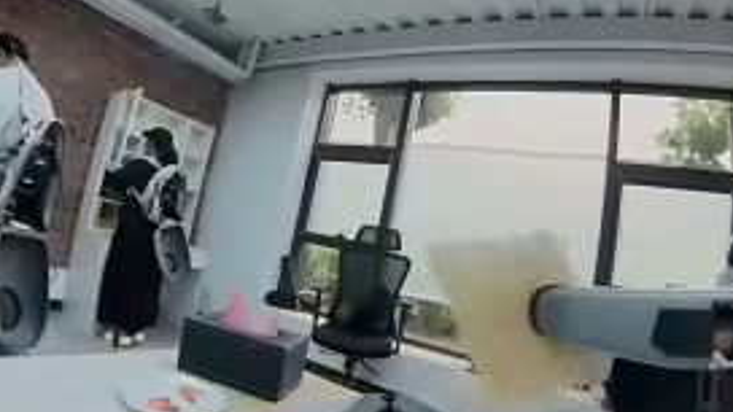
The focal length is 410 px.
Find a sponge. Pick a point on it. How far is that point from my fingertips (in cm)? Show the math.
Where the fingertips would meet: at (413, 384), depth: about 11.0 cm
Sponge: at (491, 313), depth: about 18.5 cm
Forward = object depth - fingertip depth = 18.5 - 11.0 = 7.5 cm
Right of the fingertips: about 4.2 cm
Down from the fingertips: about 0.2 cm
Total distance = sqrt(forward^2 + right^2 + down^2) = sqrt(7.5^2 + 4.2^2 + 0.2^2) = 8.6 cm
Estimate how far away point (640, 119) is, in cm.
272.4
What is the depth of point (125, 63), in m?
3.31
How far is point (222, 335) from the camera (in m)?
0.67
